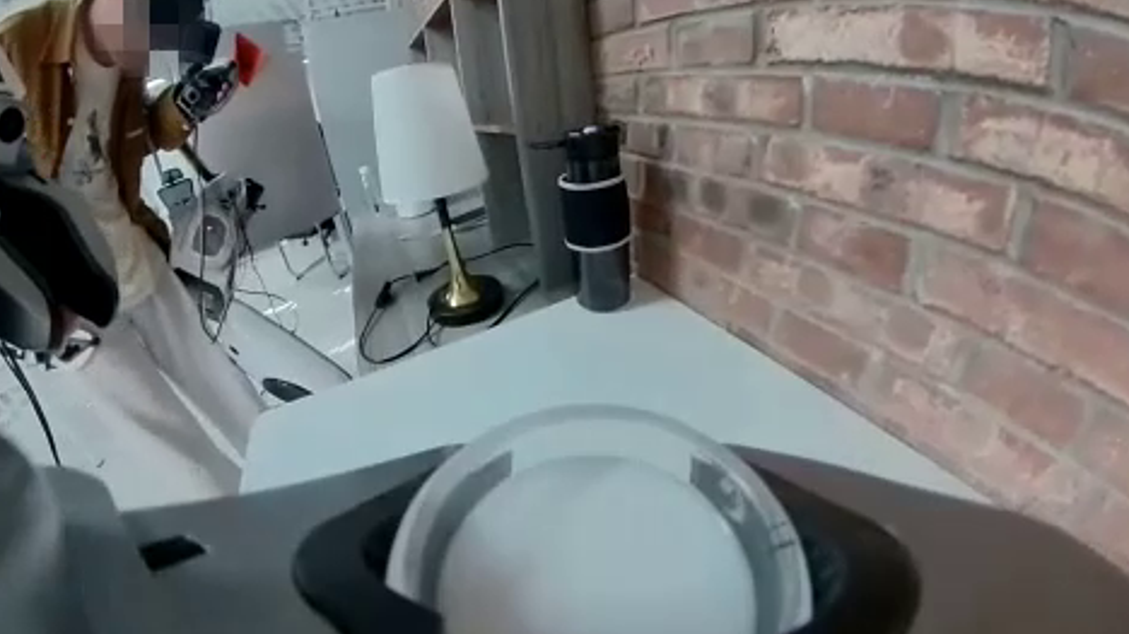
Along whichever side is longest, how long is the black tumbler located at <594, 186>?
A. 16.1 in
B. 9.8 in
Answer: B
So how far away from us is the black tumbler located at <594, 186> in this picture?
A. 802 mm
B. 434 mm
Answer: B
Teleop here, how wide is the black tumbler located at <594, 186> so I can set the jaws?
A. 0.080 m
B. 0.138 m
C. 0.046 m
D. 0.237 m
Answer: A
